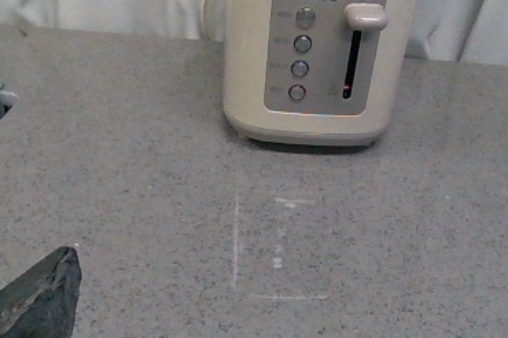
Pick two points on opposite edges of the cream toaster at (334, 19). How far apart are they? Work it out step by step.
Physical size ≈ 14.3 cm
Edges: (227, 11), (408, 25)
Size in pixels = √((408 − 227)² + (25 − 11)²) = 182 px
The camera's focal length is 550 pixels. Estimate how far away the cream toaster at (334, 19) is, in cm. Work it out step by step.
Distance from the camera = focal length × physical size / size in pixels = 550 × 14.3 / 182 = 43.2 cm
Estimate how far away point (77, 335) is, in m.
0.316
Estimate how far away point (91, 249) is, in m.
0.378
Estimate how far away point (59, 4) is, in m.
0.708
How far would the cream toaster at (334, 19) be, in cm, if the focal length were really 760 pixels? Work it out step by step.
Distance from the camera = focal length × physical size / size in pixels = 760 × 14.3 / 182 = 59.7 cm
